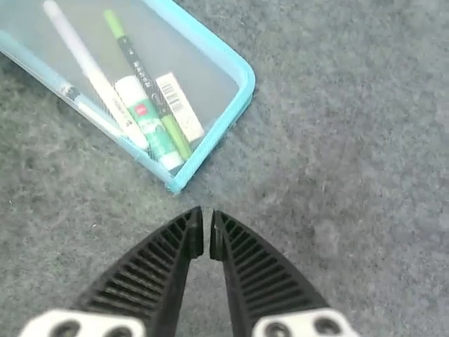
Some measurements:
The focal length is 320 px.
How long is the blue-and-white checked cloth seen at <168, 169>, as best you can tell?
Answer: can't see any blue-and-white checked cloth
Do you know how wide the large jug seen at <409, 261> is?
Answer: no large jug visible
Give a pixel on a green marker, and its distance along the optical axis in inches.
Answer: <132, 60>, 10.7 inches
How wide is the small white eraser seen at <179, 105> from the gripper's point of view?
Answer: 0.7 inches
